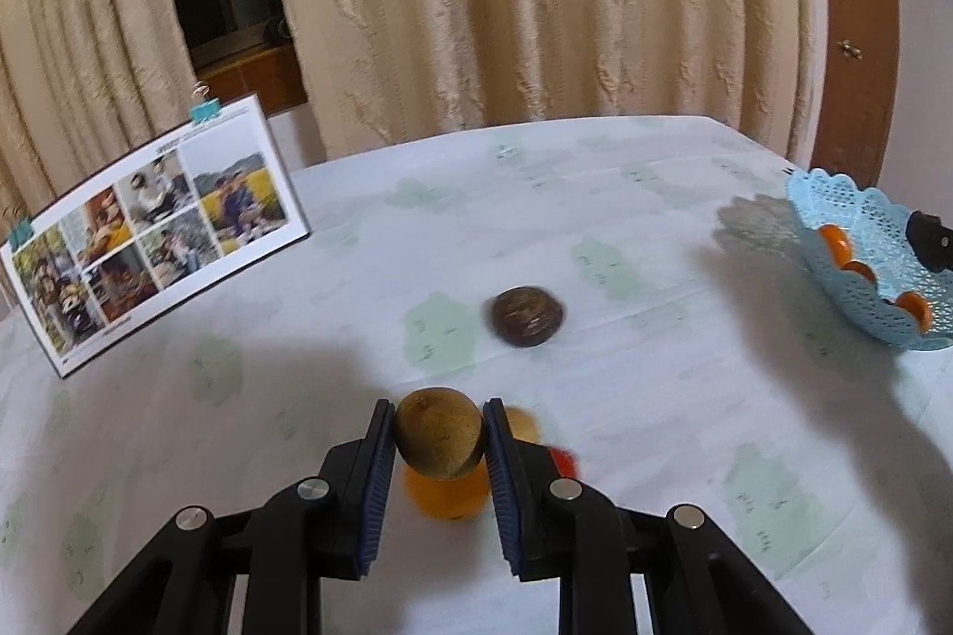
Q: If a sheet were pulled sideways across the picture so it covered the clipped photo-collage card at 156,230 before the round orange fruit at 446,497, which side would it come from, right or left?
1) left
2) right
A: 1)
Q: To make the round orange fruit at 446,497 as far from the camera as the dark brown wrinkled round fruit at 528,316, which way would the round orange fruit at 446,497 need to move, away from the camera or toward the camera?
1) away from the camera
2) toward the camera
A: 1)
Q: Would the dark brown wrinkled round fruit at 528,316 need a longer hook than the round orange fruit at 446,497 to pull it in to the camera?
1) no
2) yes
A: 2)
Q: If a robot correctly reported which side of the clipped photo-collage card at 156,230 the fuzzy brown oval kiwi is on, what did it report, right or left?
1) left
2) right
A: 2)
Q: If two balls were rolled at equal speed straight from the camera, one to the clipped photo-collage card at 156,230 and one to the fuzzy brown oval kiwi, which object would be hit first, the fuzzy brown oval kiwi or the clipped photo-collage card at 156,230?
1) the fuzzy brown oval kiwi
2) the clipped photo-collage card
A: 1)
